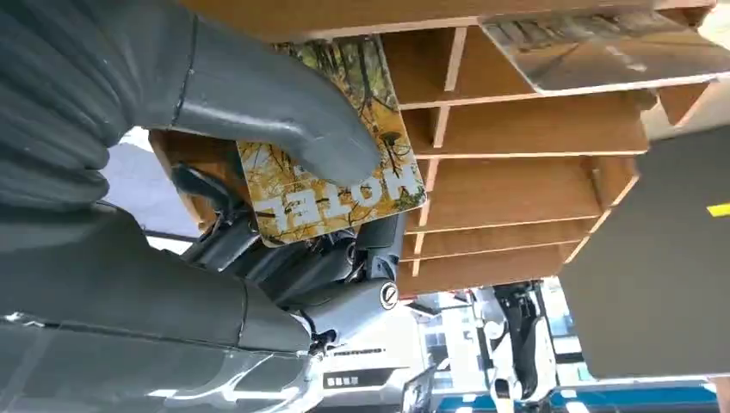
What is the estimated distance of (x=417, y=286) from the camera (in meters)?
0.244
